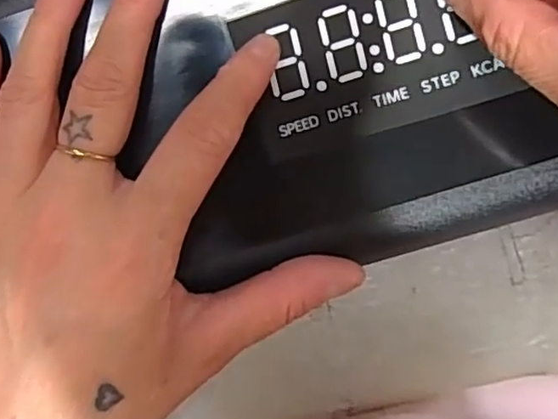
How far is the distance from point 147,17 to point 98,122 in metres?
0.04

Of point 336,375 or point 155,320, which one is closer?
point 155,320

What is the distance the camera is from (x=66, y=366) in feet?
0.53

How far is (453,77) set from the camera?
0.634 feet

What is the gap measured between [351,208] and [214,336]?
0.06m

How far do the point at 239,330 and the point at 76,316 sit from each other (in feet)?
0.17

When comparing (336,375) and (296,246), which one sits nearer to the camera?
(296,246)

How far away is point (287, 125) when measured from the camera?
19.4 centimetres

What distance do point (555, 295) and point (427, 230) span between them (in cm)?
8.8

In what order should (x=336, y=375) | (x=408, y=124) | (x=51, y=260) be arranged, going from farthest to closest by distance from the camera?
(x=336, y=375) → (x=408, y=124) → (x=51, y=260)

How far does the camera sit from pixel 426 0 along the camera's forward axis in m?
0.19

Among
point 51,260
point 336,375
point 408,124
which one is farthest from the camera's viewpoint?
point 336,375

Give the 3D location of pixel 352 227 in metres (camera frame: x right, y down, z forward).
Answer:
(0.022, 0.005, 0.205)

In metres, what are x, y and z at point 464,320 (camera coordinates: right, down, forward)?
(0.072, 0.042, 0.268)

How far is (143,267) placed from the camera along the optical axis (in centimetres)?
15.8

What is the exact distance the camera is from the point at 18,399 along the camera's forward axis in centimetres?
16.3

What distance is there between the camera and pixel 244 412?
0.888 feet

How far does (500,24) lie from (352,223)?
0.249ft

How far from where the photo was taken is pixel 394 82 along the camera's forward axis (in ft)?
0.64

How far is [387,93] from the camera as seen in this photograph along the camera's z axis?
195 mm

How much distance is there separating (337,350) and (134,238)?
0.444 ft

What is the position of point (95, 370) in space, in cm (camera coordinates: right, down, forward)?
(-5.1, 4.4, 16.4)
